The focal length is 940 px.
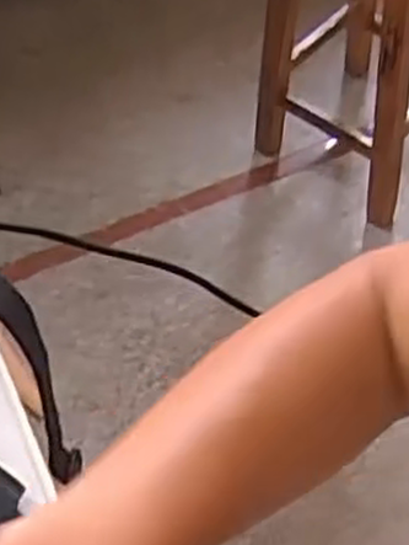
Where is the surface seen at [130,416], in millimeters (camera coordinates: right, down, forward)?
(-105, 205, 1359)

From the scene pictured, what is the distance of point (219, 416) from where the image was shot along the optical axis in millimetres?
379

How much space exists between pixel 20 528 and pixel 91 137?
1373 mm

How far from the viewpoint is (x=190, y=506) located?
14.14 inches

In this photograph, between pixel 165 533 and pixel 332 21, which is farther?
pixel 332 21

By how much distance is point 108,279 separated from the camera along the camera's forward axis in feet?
4.788

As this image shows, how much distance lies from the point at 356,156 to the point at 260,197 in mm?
194

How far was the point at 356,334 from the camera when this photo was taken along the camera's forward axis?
16.00 inches

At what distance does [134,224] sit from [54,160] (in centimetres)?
20.9

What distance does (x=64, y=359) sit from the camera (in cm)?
140.2

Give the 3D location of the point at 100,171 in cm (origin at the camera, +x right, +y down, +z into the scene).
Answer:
(-18.1, -17.5, 165.3)

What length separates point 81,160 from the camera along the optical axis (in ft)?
5.420

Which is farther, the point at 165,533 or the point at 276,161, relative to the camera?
the point at 276,161

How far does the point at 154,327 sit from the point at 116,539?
110.1cm

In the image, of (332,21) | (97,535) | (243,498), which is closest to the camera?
(97,535)

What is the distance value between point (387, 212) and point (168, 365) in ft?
1.477

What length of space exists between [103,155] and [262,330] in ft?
4.190

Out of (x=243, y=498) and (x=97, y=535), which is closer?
(x=97, y=535)

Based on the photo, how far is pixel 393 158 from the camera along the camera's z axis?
1.475m

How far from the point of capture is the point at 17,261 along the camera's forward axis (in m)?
1.512

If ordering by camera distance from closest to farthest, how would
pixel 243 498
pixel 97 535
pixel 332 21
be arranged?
pixel 97 535, pixel 243 498, pixel 332 21

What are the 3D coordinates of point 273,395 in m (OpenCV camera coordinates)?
(0.028, 0.051, 0.387)

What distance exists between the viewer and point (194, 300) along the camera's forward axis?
1443 millimetres
